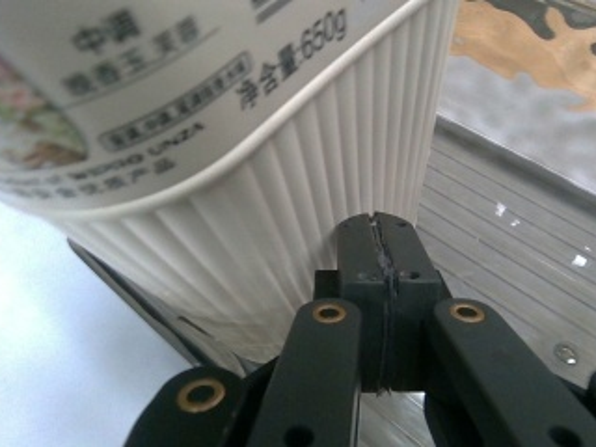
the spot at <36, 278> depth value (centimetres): 19.1
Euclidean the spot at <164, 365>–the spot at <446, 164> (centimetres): 14.8
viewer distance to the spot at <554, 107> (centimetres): 15.2
